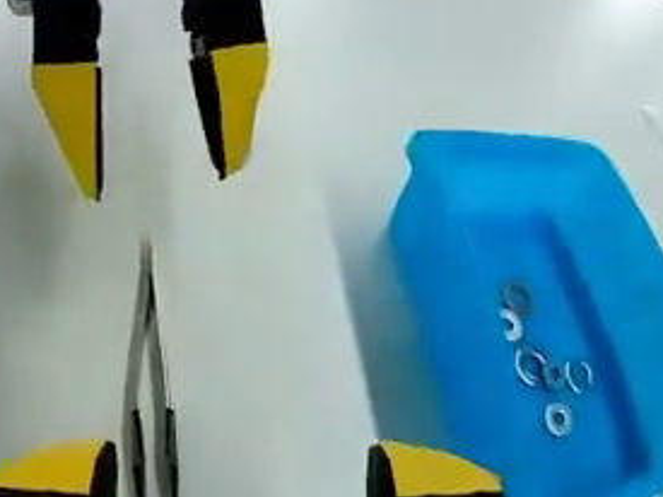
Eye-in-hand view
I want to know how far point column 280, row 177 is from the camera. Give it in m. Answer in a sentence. Point column 280, row 177 sits 0.247 meters from the camera.
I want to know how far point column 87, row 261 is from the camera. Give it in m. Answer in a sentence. Point column 87, row 261 sits 0.194 meters from the camera.
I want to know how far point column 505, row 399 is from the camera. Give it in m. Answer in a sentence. Point column 505, row 399 sits 0.151 meters from the camera.
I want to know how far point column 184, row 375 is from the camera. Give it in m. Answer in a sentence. Point column 184, row 375 sits 0.178 meters from the camera.
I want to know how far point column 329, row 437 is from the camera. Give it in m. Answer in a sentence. Point column 329, row 437 sits 0.179 meters from the camera.
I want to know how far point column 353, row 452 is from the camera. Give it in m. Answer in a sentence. Point column 353, row 452 sits 0.178 meters from the camera.
